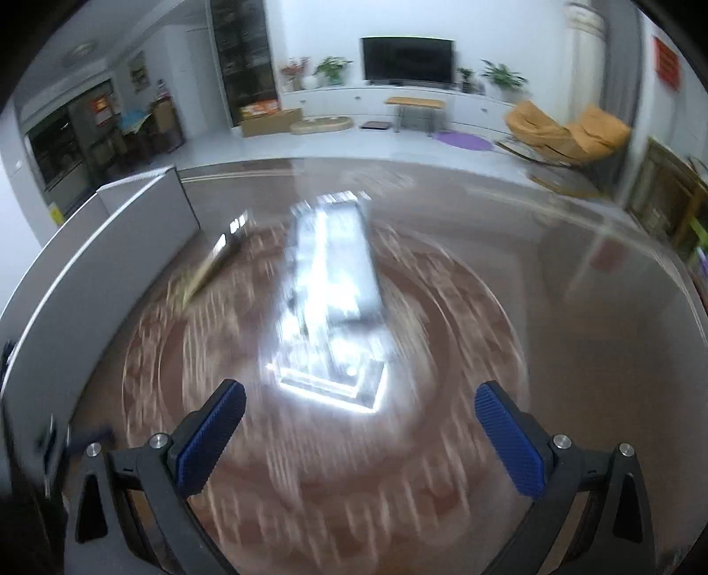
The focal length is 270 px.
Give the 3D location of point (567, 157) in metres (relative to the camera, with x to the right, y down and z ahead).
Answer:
(1.393, -0.988, 1.217)

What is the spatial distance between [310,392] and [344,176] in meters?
0.390

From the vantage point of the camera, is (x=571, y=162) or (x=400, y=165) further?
(x=571, y=162)

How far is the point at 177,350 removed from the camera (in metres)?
0.251

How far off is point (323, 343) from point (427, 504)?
165 mm

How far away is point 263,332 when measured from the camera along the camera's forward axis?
260 millimetres

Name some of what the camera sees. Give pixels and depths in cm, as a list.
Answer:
- tube [208, 270]: 31.9 cm

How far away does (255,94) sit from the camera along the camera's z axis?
2904 millimetres

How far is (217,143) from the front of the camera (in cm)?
304.0

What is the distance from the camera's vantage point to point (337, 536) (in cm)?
14.5

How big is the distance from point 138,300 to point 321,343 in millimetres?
289

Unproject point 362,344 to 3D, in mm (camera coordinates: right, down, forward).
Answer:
(4, 34, 243)

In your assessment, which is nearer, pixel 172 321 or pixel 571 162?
pixel 172 321

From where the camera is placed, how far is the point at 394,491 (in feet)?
0.541

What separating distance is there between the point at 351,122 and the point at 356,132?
272mm

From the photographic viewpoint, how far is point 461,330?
0.802ft

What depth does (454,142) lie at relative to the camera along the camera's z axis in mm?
2189

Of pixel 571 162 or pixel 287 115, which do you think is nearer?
pixel 571 162
